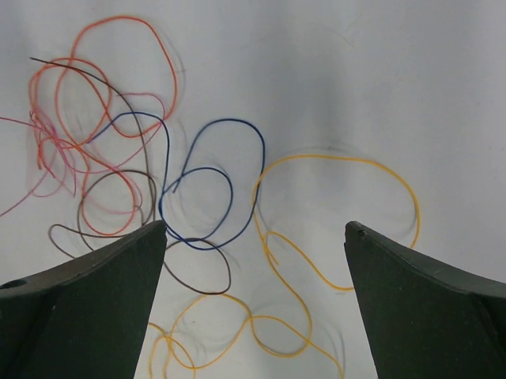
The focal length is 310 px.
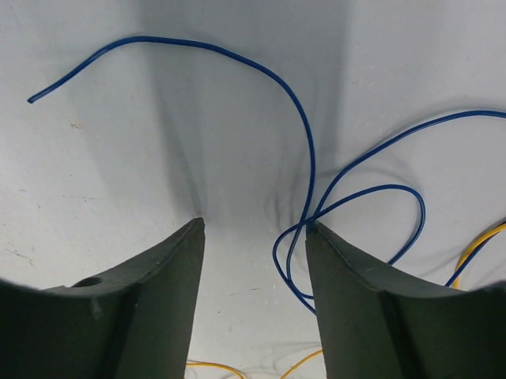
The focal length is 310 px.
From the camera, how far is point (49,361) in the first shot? Approximately 70 millimeters.
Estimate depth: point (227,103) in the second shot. Point (227,103) in the second shot sits about 121 millimeters away.
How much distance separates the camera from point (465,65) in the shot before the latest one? The depth is 223 millimeters.
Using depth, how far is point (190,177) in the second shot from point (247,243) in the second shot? My estimate is 47 millimeters.
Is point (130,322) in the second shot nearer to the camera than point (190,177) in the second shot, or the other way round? Point (130,322) in the second shot is nearer the lens.
